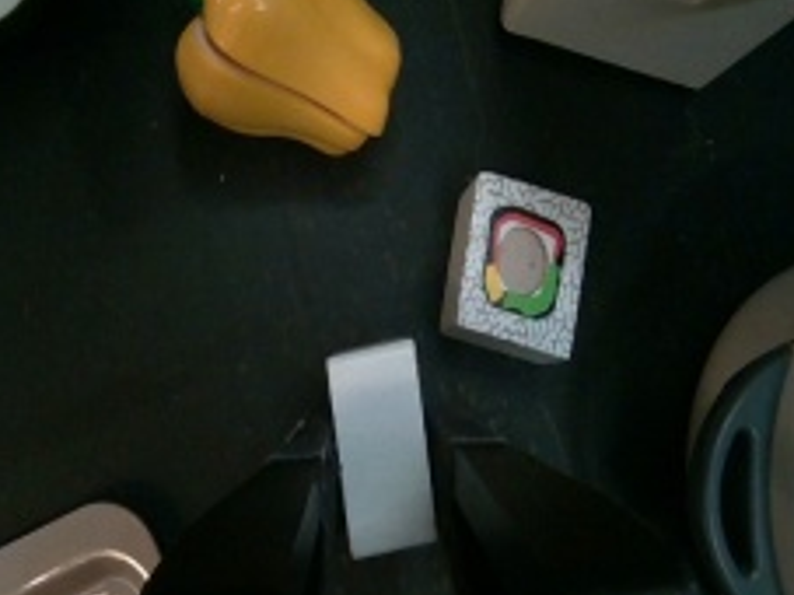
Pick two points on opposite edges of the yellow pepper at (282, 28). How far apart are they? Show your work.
True size ≈ 5.8 cm
Opposite edges: (204, 9), (401, 58)
Size in pixels = √((401 - 204)² + (58 - 9)²) = 203 px
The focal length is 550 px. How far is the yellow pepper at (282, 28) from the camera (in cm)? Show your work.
Distance = focal length · true size / size in pixels = 550 · 5.8 / 203 = 15.7 cm
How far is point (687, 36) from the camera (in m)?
0.17
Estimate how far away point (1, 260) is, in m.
0.17
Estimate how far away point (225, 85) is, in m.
0.15
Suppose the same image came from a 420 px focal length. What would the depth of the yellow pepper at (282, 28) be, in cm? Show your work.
Distance = focal length · true size / size in pixels = 420 · 5.8 / 203 = 12.0 cm
